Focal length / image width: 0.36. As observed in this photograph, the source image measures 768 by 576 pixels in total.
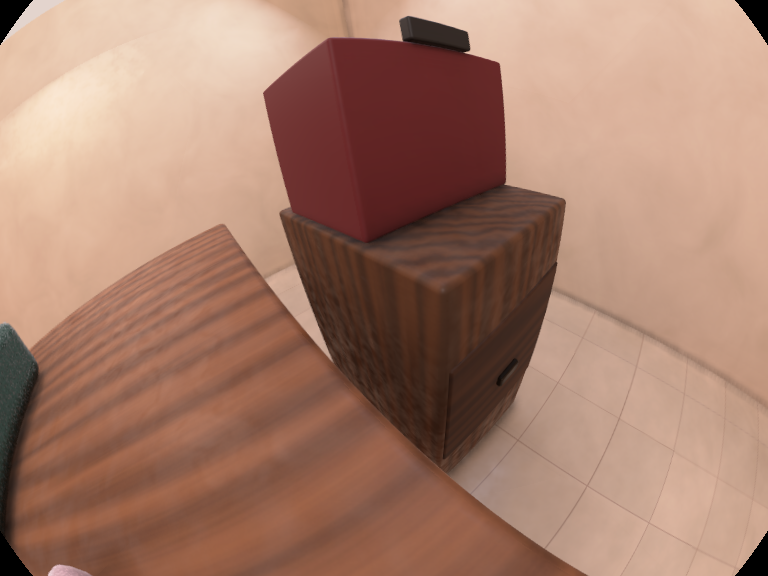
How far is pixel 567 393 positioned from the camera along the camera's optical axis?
31.88 inches

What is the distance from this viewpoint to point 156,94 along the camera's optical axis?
893mm

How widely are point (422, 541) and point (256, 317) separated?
248 mm

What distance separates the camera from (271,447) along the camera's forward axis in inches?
5.74

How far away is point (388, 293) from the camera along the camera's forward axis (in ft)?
1.145

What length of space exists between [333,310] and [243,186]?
1.401m

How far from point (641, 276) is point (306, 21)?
97.88 inches

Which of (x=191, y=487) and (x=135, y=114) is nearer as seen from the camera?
(x=191, y=487)

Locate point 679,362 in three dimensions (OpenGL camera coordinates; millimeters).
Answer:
(1379, -348, -701)

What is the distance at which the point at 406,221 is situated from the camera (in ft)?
1.265

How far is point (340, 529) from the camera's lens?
102mm

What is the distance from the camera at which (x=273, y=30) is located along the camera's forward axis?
1115 millimetres

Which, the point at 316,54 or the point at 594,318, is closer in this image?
the point at 316,54

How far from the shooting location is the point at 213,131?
48.67 inches

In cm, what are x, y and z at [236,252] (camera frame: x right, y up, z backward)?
(-25.8, 6.2, -42.9)

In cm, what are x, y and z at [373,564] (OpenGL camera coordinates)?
(-0.5, -13.4, -8.4)

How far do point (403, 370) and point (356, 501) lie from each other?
12.63 inches

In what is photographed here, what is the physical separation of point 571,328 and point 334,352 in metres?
1.052

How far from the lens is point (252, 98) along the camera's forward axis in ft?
4.228

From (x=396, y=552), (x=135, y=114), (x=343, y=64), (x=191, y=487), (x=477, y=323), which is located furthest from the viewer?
(x=135, y=114)

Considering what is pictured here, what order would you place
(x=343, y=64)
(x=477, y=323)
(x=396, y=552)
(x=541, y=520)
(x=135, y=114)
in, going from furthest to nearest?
(x=135, y=114) → (x=541, y=520) → (x=477, y=323) → (x=343, y=64) → (x=396, y=552)

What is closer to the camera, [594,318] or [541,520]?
[541,520]

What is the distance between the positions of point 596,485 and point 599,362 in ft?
1.749
